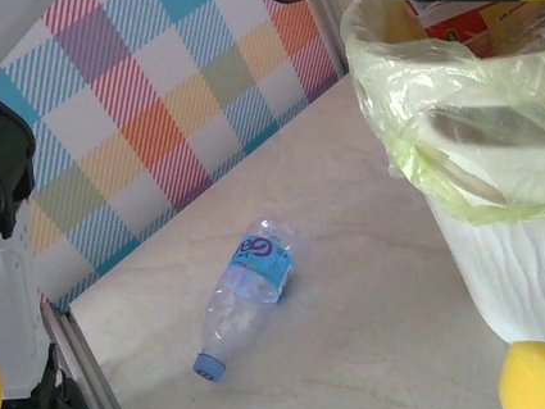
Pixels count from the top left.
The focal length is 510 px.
What's the depth of pixel [67, 254] in this frame?
Answer:
approx. 0.818 metres
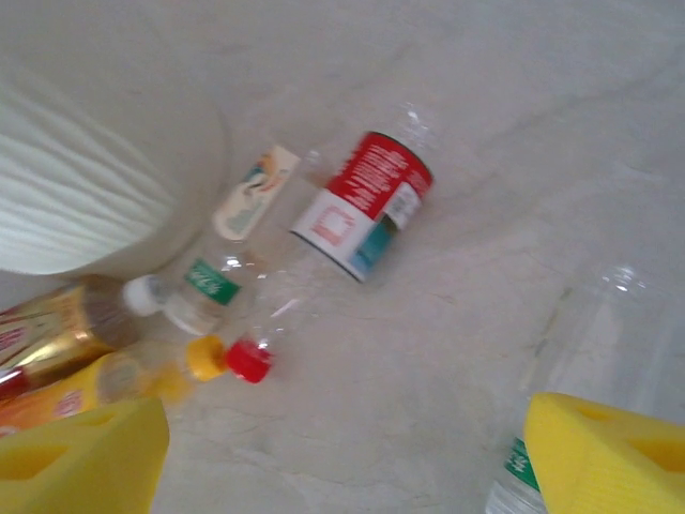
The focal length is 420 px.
What's the depth of the red-labelled bottle at [365, 205] in this frame?
Answer:
approx. 0.274 metres
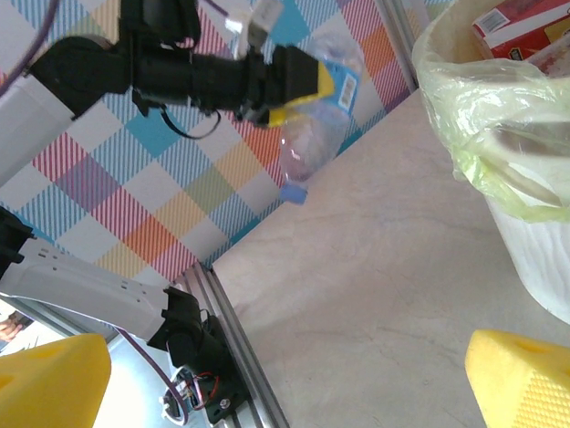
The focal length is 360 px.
What's the depth of the bare table at [386, 297] in this frame?
Answer:
approx. 0.506 metres
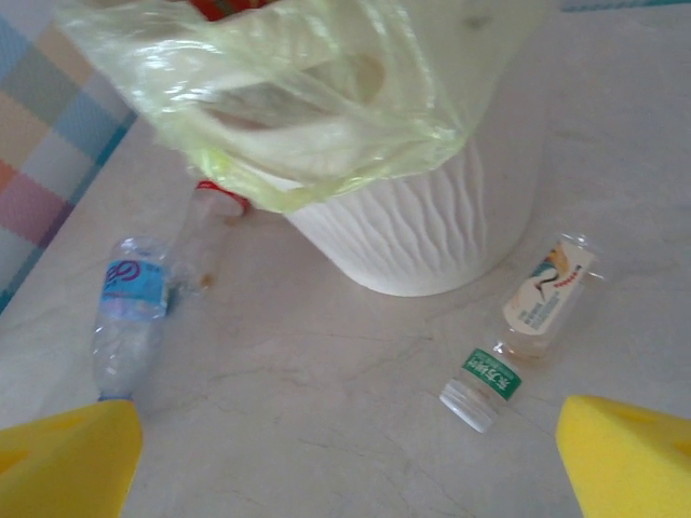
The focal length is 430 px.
What's the depth of pixel [83, 323] in this frame?
Answer:
approx. 0.553 metres
